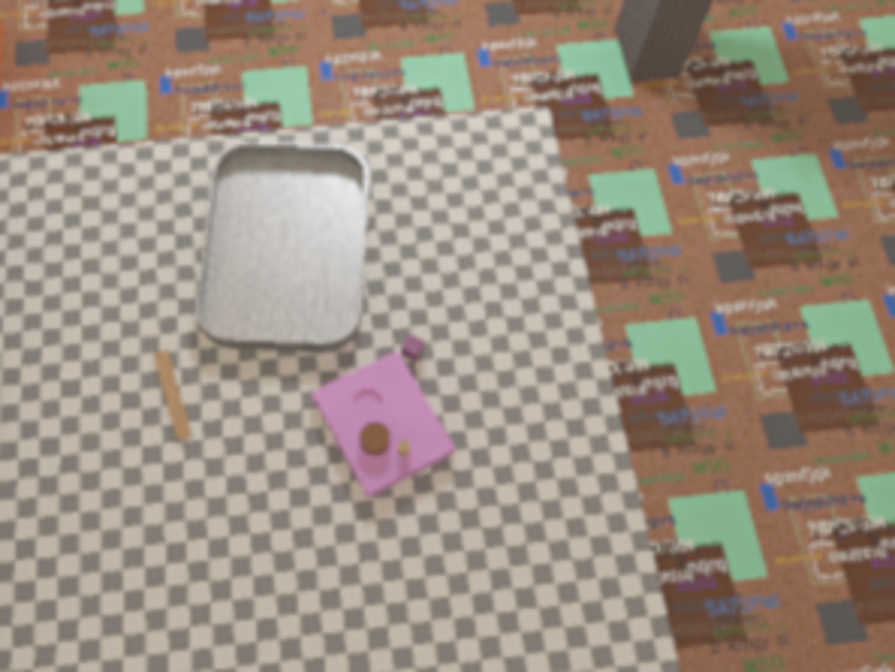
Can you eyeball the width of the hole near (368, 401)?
0.04 meters.

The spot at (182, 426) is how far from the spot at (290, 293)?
0.23 meters.

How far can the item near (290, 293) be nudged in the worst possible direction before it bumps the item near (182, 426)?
0.05 meters.

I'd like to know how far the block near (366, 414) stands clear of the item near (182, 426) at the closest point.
0.16 meters.

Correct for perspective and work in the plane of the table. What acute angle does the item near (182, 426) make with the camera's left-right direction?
69 deg.

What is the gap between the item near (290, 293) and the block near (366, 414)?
0.04 meters.

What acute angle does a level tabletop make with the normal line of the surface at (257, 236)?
90 deg.

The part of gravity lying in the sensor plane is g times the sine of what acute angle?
26 deg.

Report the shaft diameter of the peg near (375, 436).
0.04 meters.

